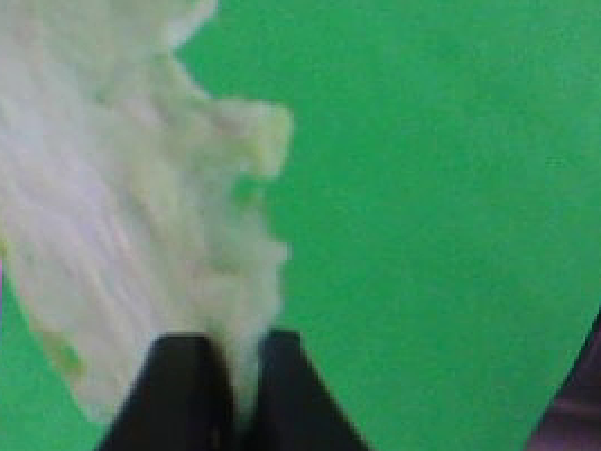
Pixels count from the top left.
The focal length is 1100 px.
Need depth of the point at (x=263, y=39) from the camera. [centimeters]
About 33.1 cm.
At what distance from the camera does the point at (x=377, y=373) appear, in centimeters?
It's about 36.7 cm away.
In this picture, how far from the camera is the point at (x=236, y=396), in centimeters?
About 10.6 cm.
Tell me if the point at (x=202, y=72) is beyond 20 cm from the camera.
Yes.
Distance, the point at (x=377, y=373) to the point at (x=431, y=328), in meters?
0.028 m
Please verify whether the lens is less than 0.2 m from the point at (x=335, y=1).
No.
